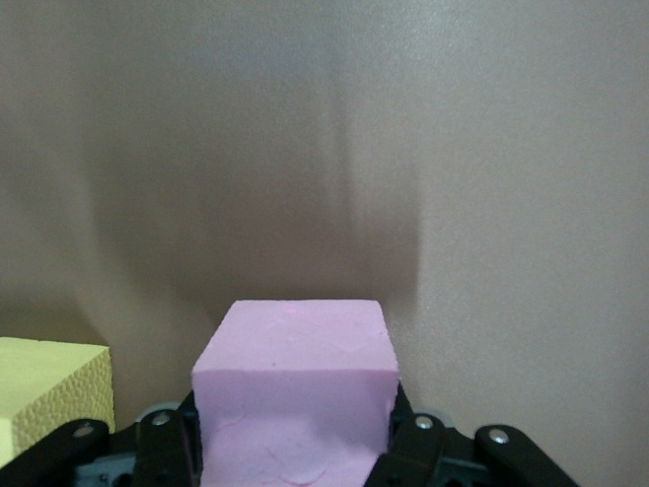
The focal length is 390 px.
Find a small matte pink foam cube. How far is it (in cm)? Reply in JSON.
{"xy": [296, 377], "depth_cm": 11.7}
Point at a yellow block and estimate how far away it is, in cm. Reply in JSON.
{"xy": [55, 383], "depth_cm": 16.0}
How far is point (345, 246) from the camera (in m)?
0.18
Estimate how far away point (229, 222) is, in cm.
17.8
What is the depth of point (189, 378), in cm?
19.4
